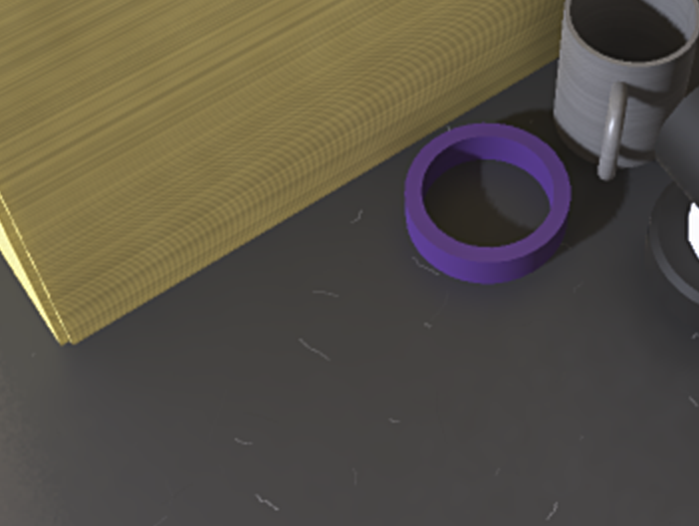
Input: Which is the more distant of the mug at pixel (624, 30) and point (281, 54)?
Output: The mug at pixel (624, 30).
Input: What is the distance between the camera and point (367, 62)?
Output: Roughly 0.753 metres.
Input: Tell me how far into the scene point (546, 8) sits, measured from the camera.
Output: Roughly 0.820 metres.
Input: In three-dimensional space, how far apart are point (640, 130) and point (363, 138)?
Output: Roughly 0.160 metres.
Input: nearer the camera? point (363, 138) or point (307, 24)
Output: Point (307, 24).
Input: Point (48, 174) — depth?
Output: Roughly 0.669 metres.
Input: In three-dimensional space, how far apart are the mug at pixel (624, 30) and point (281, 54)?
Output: Roughly 0.239 metres.
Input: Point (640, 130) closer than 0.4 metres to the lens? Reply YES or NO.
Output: NO.
